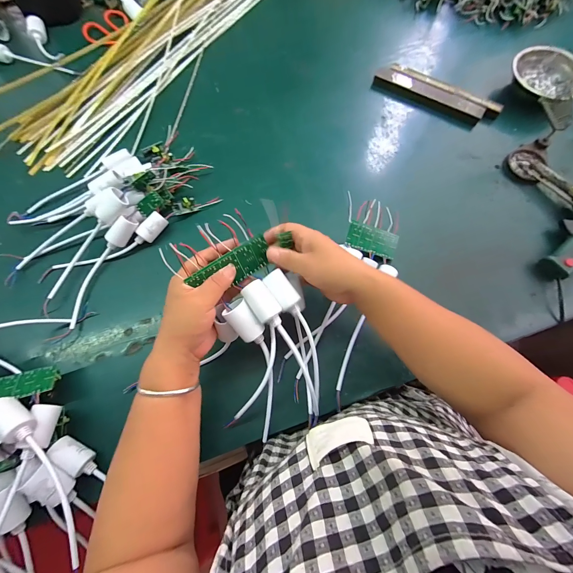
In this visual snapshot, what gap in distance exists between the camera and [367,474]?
203 millimetres

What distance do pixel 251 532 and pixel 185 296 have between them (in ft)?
0.67

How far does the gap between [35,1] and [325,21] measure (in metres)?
0.56

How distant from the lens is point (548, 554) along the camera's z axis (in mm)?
133

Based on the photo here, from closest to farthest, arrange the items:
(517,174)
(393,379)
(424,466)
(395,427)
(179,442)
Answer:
(424,466) → (395,427) → (179,442) → (393,379) → (517,174)

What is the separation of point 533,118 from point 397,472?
61.5cm

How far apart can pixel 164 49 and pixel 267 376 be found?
62.4cm

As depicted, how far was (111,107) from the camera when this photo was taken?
19.92 inches

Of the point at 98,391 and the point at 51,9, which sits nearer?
the point at 98,391

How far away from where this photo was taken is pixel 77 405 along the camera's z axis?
1.177ft

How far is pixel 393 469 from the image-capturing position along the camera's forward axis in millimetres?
190

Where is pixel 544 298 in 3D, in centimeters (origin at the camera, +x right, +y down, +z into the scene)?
(37.0, 1.8, 38.6)

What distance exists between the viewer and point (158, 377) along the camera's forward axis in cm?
27.0

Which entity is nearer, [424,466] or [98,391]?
[424,466]

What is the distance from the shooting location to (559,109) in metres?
0.40

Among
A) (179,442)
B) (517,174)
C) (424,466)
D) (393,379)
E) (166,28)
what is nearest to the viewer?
(424,466)

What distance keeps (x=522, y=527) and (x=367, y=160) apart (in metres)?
0.49

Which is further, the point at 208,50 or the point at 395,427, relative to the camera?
the point at 208,50

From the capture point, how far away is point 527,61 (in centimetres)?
48.9

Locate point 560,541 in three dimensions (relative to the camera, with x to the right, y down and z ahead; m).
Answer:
(0.143, 0.133, 0.139)

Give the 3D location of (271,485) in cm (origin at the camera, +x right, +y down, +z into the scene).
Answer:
(-1.2, 16.6, 22.6)

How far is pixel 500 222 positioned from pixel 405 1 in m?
0.54

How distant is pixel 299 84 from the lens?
53.4 cm
